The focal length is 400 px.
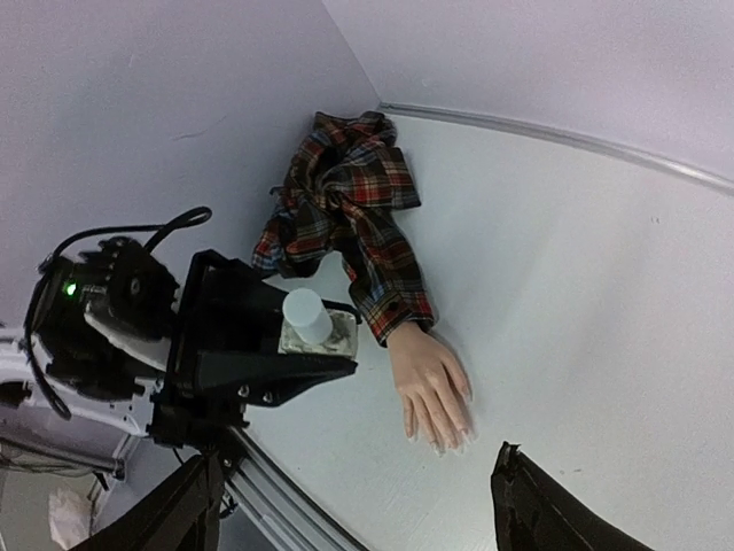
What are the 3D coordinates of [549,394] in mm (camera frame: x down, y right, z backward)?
(147, 239, -440)

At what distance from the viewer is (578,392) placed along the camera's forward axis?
423 mm

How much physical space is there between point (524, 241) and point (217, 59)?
0.593 metres

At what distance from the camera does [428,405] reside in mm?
473

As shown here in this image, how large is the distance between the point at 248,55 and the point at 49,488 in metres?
1.047

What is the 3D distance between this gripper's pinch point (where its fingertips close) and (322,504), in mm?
492

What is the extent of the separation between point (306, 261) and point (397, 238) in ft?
0.563

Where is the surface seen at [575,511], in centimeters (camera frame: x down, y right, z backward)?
(4.8, 4.5, -6.3)

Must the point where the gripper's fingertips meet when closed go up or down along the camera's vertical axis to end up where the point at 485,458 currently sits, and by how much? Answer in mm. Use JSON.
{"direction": "down", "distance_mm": 175}

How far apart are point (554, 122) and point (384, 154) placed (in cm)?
32.2

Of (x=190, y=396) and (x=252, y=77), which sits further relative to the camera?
(x=252, y=77)

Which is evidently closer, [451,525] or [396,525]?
[451,525]

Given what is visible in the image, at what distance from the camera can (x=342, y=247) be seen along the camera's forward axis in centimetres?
66.7

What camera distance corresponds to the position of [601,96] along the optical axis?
50.4 cm

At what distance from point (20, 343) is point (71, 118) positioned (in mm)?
357

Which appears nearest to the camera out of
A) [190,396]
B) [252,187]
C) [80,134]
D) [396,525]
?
[190,396]

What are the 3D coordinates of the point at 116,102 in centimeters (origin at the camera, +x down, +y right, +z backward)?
(-27.1, -38.0, -49.9)

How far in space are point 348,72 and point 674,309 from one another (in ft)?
2.538

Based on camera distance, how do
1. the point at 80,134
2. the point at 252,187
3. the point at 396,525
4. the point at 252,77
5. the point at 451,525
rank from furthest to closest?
the point at 252,187
the point at 252,77
the point at 80,134
the point at 396,525
the point at 451,525

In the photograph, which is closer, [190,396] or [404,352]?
[190,396]

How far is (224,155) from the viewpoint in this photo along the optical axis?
0.675m

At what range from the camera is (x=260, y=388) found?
21.1 cm

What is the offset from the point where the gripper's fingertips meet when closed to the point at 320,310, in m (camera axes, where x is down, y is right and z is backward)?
(-0.036, -0.019, -0.079)

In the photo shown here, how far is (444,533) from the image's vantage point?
16.25 inches

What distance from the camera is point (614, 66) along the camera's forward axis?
1.441 ft

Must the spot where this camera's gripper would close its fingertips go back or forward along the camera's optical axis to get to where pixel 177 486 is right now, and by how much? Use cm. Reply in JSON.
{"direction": "back", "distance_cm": 2.3}

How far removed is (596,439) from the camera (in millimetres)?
385
